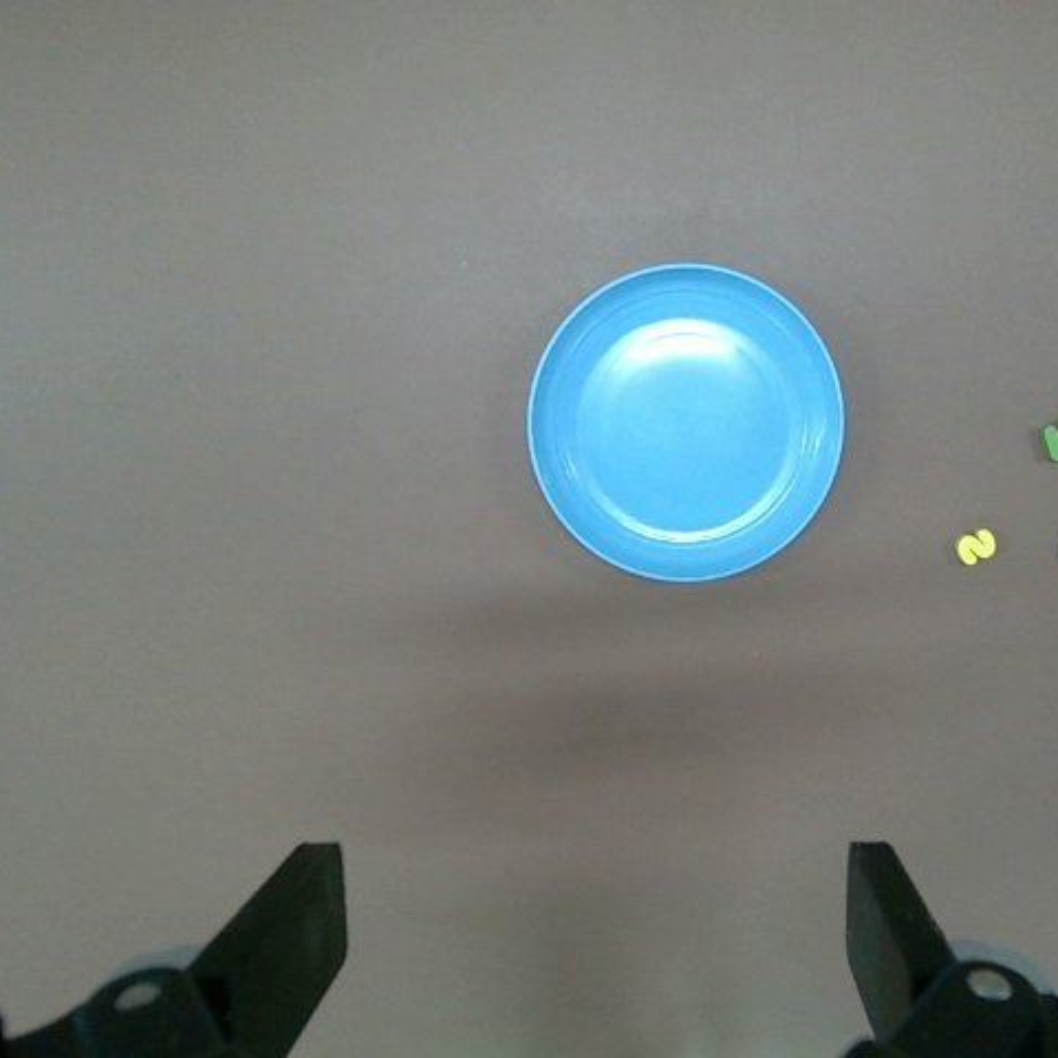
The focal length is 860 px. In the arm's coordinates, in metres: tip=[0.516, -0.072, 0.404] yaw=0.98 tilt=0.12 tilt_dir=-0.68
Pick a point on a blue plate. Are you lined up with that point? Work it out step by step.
Blue plate: pixel (686, 391)
Going straight down, the gripper lands at: (643, 510)
Gap right in the picture ≈ 0.029 m
Gap up in the picture ≈ 0.076 m
Picture right, in the arm's axes = (cos(yaw), sin(yaw)) = (cos(0.98), sin(0.98)) = (0.557, 0.830)
Picture up, in the arm's axes = (-sin(yaw), cos(yaw)) = (-0.830, 0.557)
Move = gap right · picture right + gap up · picture up = 0.029 · (0.557, 0.830) + 0.076 · (-0.830, 0.557) = (-0.047, 0.066) m
New position = tip + move = (0.516, -0.072) + (-0.047, 0.066) = (0.469, -0.006) m
Length of the move = √((-0.047)² + 0.066²) = 0.081 m
Lined up (within 0.02 m)? 0.081 ≥ 0.02, so no
